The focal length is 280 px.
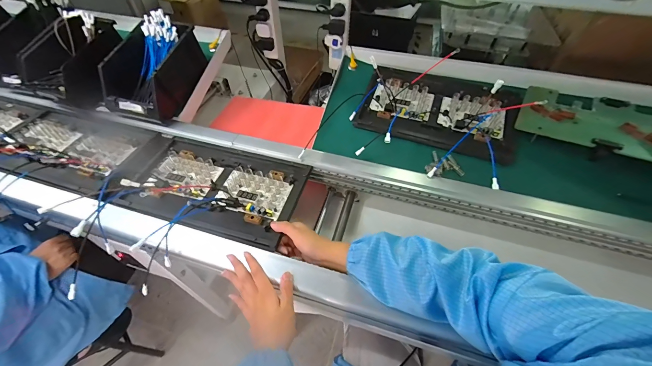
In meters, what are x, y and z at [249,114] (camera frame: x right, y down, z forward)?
(-0.230, -0.207, 0.830)

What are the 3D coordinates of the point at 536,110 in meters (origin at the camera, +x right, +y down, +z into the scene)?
(0.436, -0.150, 0.573)

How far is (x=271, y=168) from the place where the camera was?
0.589 m

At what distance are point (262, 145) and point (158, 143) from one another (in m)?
0.249

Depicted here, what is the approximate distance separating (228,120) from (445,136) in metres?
0.606

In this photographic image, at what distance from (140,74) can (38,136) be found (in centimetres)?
26.5

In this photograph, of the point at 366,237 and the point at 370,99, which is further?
the point at 370,99

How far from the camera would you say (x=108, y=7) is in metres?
1.862

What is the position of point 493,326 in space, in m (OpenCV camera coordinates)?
(0.192, 0.165, 0.317)

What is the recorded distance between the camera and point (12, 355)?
0.568m

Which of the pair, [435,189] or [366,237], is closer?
[366,237]

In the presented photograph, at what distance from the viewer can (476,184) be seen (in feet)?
1.816

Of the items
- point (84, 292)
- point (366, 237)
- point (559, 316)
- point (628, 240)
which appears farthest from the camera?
point (84, 292)

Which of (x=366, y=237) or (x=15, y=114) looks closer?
(x=366, y=237)

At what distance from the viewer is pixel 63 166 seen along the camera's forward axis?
1.931 ft

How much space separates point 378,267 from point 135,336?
1148mm

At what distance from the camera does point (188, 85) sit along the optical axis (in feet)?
2.386

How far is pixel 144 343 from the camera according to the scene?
105.7cm

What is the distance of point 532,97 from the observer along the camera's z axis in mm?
637

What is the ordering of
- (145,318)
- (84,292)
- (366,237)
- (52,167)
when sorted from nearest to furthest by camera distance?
(366,237) < (52,167) < (84,292) < (145,318)

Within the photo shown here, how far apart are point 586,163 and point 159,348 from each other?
142.6 cm

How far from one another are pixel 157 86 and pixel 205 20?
5.935 ft

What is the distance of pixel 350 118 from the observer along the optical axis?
64.5cm
